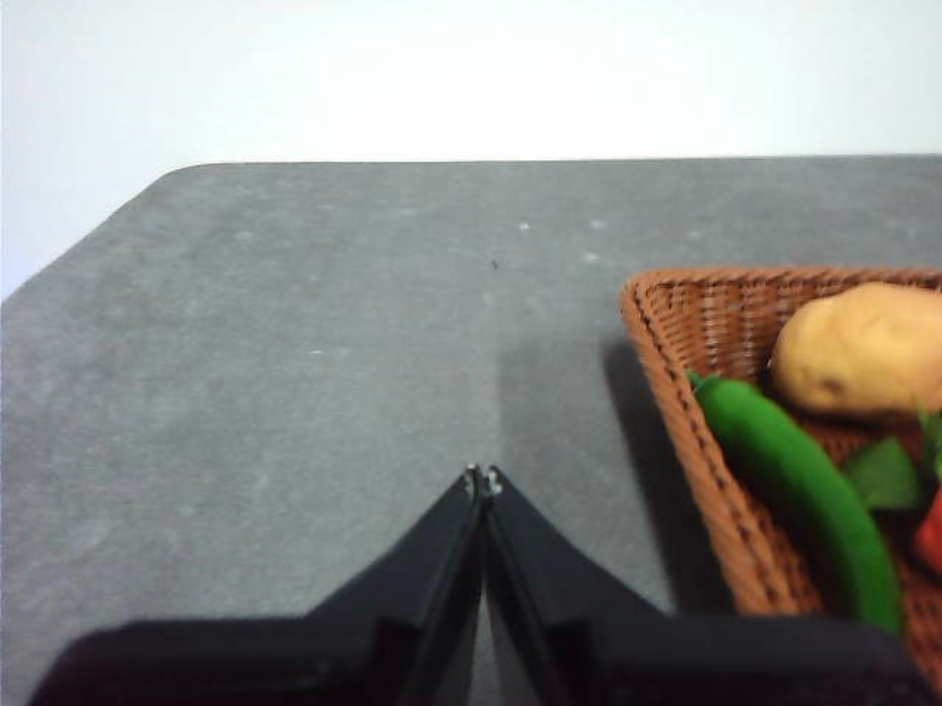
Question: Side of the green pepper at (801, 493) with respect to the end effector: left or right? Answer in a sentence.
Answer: To line up with the green pepper at (801, 493), the gripper must shift right.

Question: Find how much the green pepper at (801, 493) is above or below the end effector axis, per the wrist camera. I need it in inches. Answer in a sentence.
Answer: The gripper-frame vertical offset from the gripper line to the green pepper at (801, 493) comes out to 2.6 in down.

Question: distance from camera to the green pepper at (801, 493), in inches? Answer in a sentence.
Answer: The camera depth at the green pepper at (801, 493) is 10.0 in.

